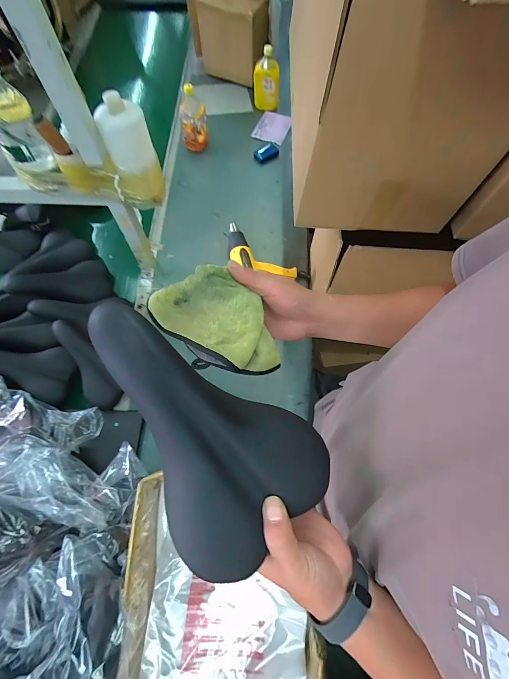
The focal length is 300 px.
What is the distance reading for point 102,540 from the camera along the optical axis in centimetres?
54.5

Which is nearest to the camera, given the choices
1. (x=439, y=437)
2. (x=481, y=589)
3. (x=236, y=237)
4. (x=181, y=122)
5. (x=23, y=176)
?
(x=481, y=589)

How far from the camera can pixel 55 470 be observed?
62.1 cm

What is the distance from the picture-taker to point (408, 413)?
277 millimetres

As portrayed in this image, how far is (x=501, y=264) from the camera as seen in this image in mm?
245

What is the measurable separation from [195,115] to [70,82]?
77.9cm

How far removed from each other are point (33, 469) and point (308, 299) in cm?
62.5

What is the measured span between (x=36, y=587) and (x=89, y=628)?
0.139 meters

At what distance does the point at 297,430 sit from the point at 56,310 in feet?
2.696

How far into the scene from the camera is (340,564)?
0.290m

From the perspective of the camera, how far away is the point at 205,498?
262 millimetres

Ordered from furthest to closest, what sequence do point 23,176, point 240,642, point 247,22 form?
point 247,22
point 23,176
point 240,642

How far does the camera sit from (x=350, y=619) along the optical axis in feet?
0.891

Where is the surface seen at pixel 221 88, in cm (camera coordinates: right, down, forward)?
(-15.8, -121.1, 146.5)

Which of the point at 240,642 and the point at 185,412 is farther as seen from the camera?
the point at 240,642

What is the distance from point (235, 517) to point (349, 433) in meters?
0.173

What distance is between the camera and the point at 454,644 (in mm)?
192

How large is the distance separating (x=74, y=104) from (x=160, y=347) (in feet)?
1.913

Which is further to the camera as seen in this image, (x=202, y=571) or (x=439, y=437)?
(x=202, y=571)

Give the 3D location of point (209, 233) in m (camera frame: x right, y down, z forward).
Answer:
(-0.154, -0.364, 1.044)

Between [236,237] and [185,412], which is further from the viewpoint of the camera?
[236,237]

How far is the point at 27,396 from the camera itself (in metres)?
0.730

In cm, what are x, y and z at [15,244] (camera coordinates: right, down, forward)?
(-80.2, -31.8, 101.8)
